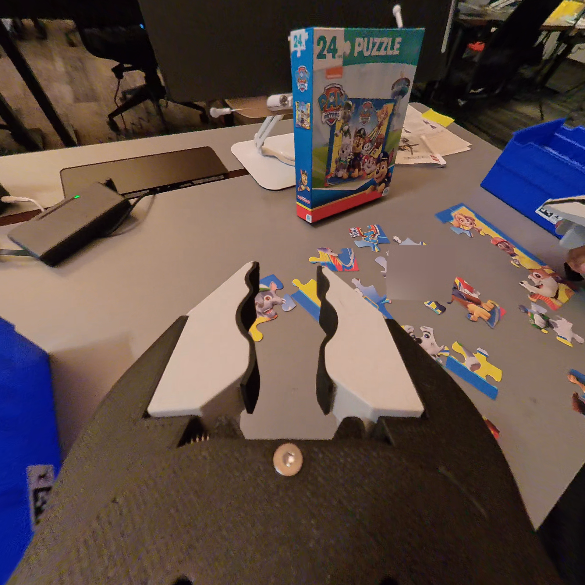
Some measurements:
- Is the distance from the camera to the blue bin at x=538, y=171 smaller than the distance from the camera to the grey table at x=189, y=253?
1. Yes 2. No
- 2.
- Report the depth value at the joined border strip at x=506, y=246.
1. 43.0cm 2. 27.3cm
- 1.
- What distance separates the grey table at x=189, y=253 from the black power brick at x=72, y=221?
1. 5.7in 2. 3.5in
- 1.
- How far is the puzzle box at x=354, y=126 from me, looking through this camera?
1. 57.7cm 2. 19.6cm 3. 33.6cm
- 3.
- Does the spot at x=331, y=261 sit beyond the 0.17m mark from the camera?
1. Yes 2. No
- 1.
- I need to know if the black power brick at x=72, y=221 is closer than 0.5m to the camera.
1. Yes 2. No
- 1.
